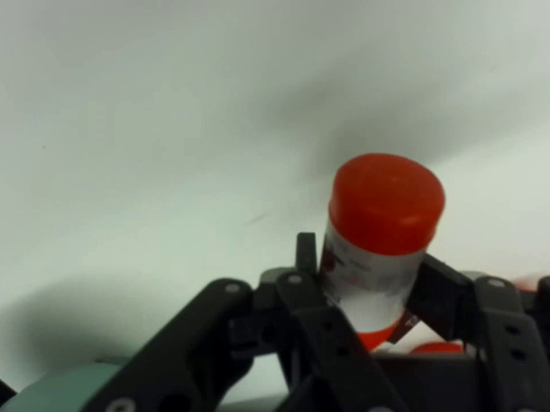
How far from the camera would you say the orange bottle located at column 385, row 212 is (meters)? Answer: I'd say 0.12 m.
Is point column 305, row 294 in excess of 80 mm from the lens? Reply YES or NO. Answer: YES
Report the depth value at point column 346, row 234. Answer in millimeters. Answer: I'd say 134 mm.
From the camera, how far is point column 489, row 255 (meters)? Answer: Roughly 0.22 m.
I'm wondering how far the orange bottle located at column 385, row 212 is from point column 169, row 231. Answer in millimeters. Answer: Best guess: 149 mm.
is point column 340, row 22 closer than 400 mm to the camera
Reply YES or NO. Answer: YES
